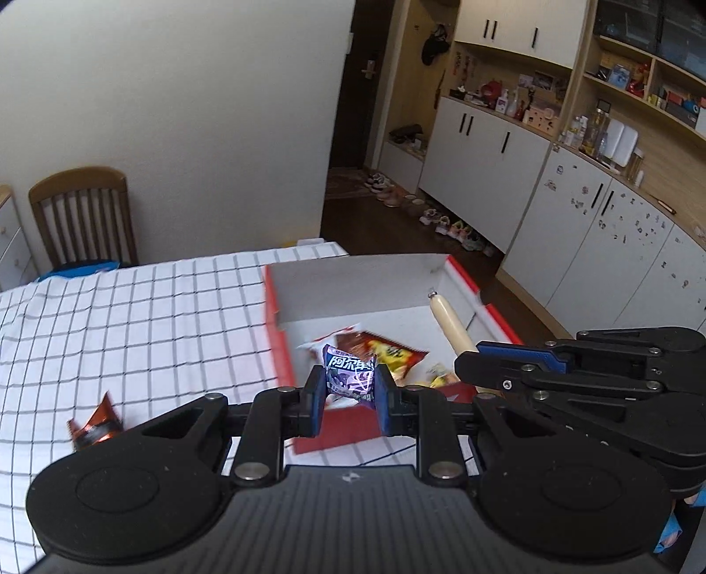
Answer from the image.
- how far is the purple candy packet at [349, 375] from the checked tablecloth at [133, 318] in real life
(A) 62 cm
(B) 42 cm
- B
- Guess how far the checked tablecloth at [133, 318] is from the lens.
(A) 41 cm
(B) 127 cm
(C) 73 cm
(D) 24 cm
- A
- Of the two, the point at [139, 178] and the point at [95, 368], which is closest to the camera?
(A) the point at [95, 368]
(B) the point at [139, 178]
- A
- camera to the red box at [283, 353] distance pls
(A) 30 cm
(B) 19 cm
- A
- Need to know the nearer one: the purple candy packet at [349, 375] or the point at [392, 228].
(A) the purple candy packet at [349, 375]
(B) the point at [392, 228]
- A
